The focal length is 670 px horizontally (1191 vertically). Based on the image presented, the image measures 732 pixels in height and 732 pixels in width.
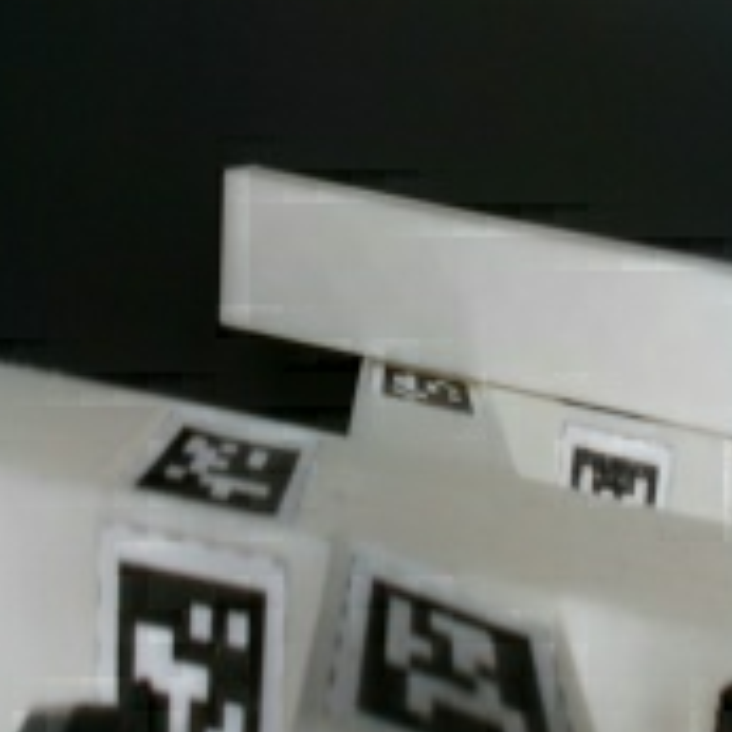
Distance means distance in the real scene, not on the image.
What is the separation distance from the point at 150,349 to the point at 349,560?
12.2 centimetres

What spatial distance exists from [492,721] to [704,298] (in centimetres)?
11.1

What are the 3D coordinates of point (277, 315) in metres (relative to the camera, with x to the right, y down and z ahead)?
(-0.021, -0.007, 0.158)

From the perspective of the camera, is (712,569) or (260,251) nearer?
(712,569)

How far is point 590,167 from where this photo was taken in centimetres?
17.7

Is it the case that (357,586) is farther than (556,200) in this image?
No

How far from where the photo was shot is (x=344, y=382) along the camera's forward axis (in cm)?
18.7

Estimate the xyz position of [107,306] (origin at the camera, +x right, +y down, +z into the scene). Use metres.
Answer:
(-0.072, -0.009, 0.190)

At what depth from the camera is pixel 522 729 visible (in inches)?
2.67

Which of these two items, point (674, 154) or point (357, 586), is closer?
point (357, 586)

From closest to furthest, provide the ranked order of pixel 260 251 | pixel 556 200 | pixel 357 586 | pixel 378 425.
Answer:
pixel 357 586 → pixel 378 425 → pixel 260 251 → pixel 556 200

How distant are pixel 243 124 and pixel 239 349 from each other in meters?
0.04

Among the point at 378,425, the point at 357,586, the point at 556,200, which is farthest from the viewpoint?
the point at 556,200

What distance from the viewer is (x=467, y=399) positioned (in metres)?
0.15

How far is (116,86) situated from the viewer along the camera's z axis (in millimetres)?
184

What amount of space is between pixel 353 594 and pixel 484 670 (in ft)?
0.05

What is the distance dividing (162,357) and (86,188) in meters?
0.03

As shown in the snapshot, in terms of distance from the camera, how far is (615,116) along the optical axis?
0.18 meters

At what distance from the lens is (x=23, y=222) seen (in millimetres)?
189

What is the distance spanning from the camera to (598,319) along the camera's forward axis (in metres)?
0.15

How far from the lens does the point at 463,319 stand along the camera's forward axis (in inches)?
6.14

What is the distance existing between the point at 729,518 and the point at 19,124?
0.636 ft

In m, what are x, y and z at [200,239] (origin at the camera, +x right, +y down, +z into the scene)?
(-0.045, -0.020, 0.187)
